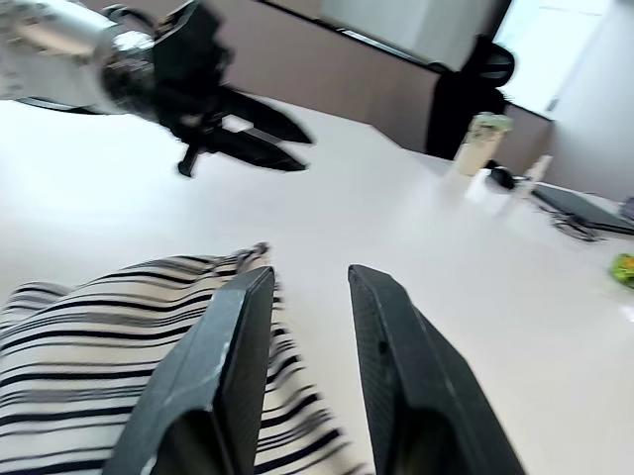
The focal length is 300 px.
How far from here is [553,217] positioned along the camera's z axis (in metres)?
0.741

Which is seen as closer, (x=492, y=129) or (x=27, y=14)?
(x=27, y=14)

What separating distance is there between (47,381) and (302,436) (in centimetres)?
13.2

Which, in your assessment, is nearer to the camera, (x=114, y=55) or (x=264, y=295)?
(x=264, y=295)

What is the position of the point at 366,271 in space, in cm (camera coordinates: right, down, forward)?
(1.5, 0.5, 9.1)

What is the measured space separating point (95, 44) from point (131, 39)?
0.026 metres

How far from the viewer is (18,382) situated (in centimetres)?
13.9

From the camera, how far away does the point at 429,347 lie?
0.062m

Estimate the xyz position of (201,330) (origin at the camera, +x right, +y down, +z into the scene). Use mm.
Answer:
(-25, 17, 66)

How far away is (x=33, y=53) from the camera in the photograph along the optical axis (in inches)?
8.32

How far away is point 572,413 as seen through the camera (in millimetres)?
247

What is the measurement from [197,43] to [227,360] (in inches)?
10.00

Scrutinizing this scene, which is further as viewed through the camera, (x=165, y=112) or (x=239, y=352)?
(x=165, y=112)

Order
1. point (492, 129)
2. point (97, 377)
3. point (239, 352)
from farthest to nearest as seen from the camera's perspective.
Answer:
point (492, 129) → point (97, 377) → point (239, 352)

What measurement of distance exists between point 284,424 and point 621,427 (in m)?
0.299

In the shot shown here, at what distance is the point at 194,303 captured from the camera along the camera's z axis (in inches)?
8.29

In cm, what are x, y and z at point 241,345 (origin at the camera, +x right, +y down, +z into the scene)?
(-1.6, 1.9, 6.3)

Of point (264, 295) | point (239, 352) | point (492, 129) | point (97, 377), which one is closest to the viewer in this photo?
point (239, 352)

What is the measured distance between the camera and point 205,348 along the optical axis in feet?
0.203

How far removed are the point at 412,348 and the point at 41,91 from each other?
329 millimetres

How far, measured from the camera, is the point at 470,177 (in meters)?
0.807

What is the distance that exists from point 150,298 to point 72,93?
18.5cm

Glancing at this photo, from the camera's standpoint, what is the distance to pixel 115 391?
0.154 m
